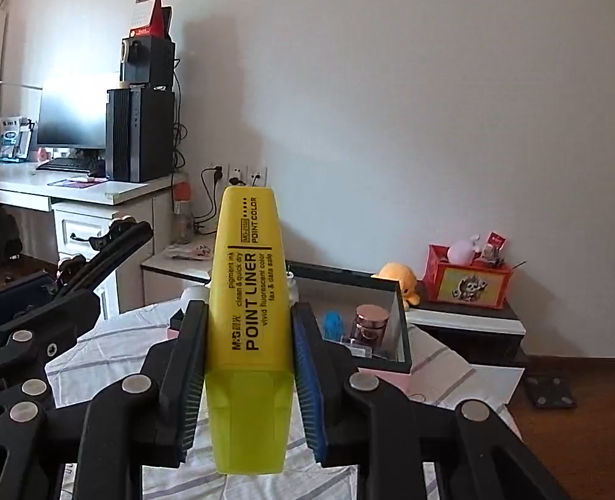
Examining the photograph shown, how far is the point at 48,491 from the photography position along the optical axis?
0.169 ft

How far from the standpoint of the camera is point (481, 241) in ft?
5.02

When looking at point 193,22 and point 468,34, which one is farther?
point 193,22

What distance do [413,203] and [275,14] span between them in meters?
1.00

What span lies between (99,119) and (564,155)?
2127 mm

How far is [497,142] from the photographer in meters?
1.41

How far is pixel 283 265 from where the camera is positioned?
0.13 m

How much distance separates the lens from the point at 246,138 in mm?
1560

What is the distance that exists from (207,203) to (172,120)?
0.41m

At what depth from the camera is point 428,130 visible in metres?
1.44

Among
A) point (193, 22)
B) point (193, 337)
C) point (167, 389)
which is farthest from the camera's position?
point (193, 22)

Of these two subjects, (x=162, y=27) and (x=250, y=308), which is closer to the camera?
(x=250, y=308)

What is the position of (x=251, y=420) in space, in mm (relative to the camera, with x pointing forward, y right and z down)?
(109, -16, 54)

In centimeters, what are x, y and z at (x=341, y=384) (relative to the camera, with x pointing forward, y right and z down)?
(8.5, 0.9, 3.2)

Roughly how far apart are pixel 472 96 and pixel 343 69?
0.56m

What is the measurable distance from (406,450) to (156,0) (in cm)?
164.4

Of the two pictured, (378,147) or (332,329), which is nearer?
(332,329)

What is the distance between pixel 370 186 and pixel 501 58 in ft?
2.71

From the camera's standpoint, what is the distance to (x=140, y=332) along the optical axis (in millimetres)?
469

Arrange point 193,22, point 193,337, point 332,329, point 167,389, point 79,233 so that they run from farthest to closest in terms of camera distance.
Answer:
1. point 193,22
2. point 79,233
3. point 332,329
4. point 193,337
5. point 167,389

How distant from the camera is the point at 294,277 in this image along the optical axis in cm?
62.9

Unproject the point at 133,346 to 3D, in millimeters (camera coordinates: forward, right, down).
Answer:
(438, -219, 129)

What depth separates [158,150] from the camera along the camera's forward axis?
1422mm
